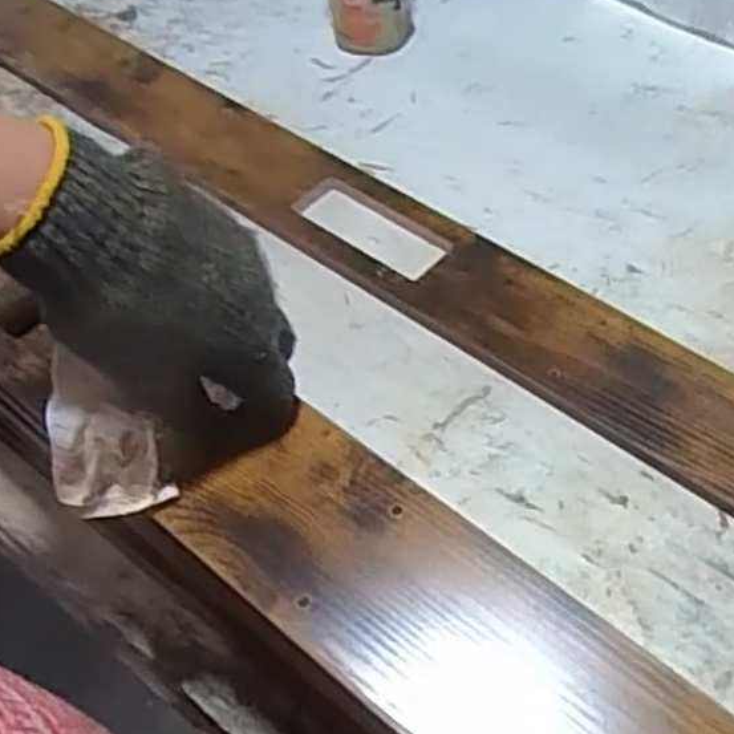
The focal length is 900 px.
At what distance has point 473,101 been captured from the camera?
79.7 centimetres

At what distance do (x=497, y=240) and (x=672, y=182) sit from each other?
151 millimetres

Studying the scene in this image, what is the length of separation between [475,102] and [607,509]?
41.5 cm

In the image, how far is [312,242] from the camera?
0.695 metres

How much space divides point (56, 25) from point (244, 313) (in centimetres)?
70.0

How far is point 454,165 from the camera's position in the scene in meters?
0.741

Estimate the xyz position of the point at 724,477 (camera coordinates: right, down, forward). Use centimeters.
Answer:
(21.3, 6.5, 51.3)

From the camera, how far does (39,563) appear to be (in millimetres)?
563

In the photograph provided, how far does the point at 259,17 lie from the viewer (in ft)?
3.077

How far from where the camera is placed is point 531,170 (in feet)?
2.381

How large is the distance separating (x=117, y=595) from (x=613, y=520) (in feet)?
0.965

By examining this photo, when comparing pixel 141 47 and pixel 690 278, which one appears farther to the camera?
pixel 141 47

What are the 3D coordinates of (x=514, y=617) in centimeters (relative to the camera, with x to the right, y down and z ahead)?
(5.9, 10.0, 34.7)

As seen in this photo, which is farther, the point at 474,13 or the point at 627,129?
the point at 474,13

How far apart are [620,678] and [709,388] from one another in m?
0.279

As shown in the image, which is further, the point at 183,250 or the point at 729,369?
the point at 729,369

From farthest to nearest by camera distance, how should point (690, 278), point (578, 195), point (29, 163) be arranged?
point (578, 195), point (690, 278), point (29, 163)

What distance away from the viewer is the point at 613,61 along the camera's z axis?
80.6 cm

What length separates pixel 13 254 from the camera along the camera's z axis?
0.333 metres

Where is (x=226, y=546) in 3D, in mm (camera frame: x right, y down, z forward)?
(-58, 77, 387)

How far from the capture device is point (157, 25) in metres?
0.955

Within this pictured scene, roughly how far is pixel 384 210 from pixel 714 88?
1.015 feet

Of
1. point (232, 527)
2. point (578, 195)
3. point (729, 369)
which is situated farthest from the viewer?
point (578, 195)
